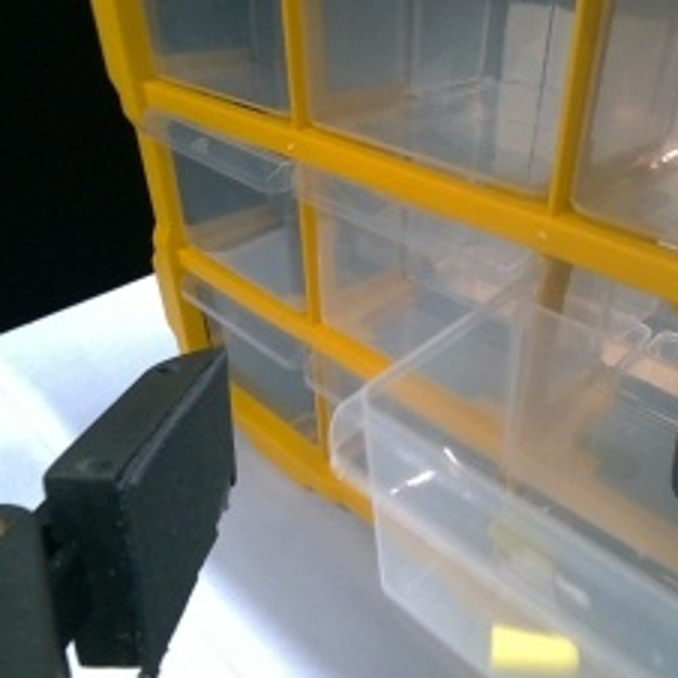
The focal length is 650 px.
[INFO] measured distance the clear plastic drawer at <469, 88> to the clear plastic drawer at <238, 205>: 16.0 centimeters
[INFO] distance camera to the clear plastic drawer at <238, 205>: 33.1 centimeters
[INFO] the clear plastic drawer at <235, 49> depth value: 28.6 centimeters
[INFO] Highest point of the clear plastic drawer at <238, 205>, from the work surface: 19.6 centimeters
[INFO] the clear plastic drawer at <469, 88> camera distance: 20.9 centimeters
